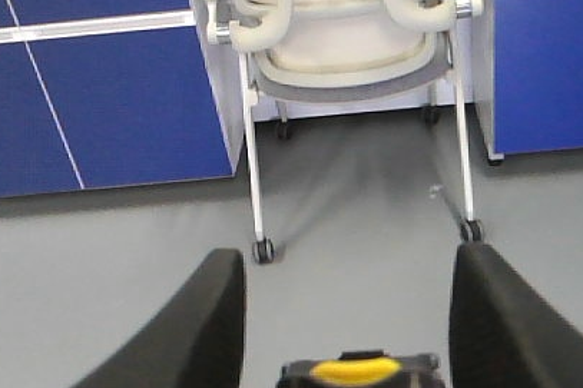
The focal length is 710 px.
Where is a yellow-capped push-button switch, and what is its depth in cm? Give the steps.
Pixel: (357, 371)
Endpoints: (313, 376), (398, 369)
Size in pixels = sqrt((398 - 313)^2 + (376 - 369)^2) = 85 px
Physical size: about 1.3 cm
Distance from the camera = focal length * physical size / size in pixels = 710 * 1.3 / 85 = 10.9 cm
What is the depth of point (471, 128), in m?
2.002
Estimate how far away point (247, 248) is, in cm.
168.1
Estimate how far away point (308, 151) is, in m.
2.019
